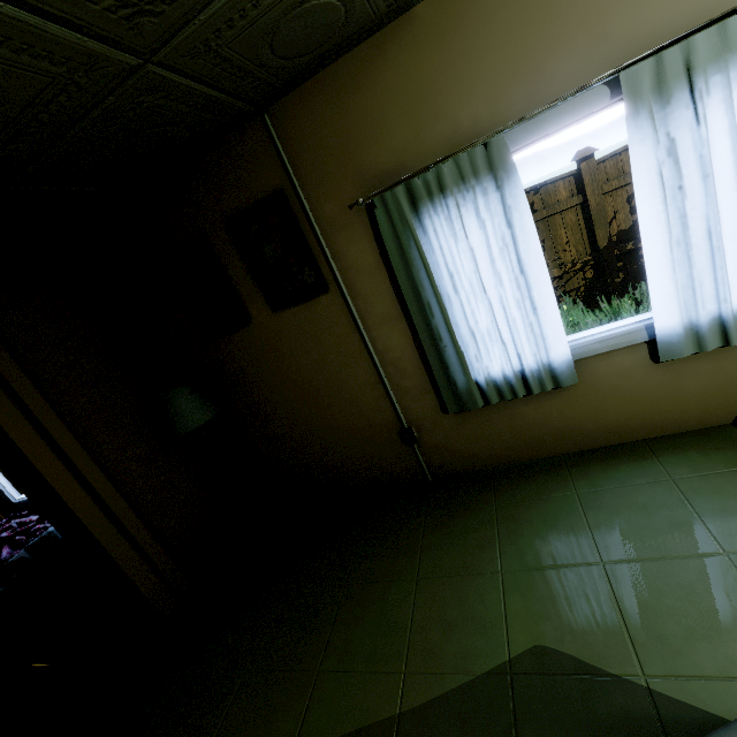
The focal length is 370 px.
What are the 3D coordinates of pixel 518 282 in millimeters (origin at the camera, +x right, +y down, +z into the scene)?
(899, -513, 2205)

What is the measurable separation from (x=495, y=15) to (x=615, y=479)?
2602mm

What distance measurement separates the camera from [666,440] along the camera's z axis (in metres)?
2.38

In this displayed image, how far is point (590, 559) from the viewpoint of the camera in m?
1.91

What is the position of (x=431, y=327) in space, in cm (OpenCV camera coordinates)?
(41, -27, 243)

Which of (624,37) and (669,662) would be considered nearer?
(669,662)

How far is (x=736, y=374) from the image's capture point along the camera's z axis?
2174mm

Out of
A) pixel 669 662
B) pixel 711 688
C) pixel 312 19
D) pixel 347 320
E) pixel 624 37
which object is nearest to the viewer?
pixel 711 688

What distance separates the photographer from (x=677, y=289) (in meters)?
2.02

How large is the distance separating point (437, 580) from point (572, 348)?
1.64m

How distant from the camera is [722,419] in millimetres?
2295

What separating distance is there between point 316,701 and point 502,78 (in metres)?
3.27

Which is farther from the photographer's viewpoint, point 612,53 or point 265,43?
point 612,53

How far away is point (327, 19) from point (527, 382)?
219 cm

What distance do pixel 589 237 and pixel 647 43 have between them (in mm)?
5159

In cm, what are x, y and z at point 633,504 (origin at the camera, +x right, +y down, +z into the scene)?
(149, 77, 207)

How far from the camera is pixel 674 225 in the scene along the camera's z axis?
6.29 ft

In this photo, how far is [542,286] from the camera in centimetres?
217

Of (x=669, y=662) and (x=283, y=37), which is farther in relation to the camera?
(x=283, y=37)

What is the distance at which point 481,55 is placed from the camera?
1852 mm

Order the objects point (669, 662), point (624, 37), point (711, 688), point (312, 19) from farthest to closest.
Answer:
point (624, 37), point (312, 19), point (669, 662), point (711, 688)

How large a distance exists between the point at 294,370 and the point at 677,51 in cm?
273

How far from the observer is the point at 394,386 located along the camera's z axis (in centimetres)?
275
